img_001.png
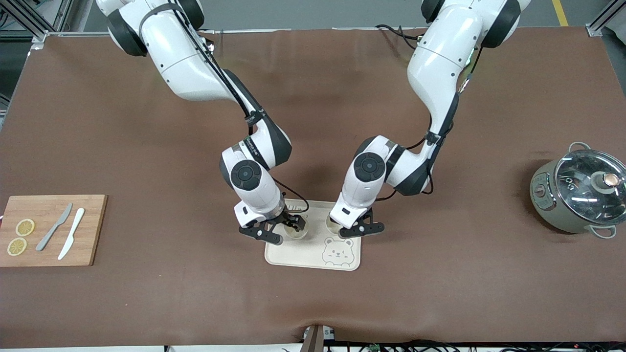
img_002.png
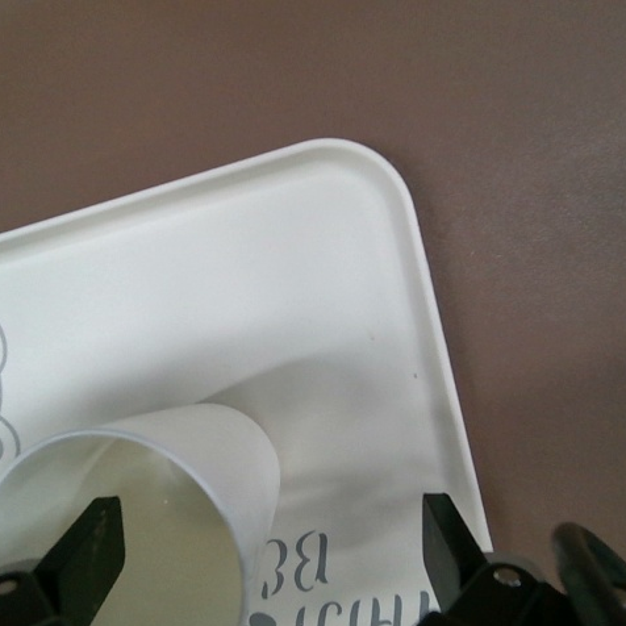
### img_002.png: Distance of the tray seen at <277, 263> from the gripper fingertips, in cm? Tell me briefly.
The Euclidean distance from the gripper fingertips to the tray seen at <277, 263> is 8.9 centimeters.

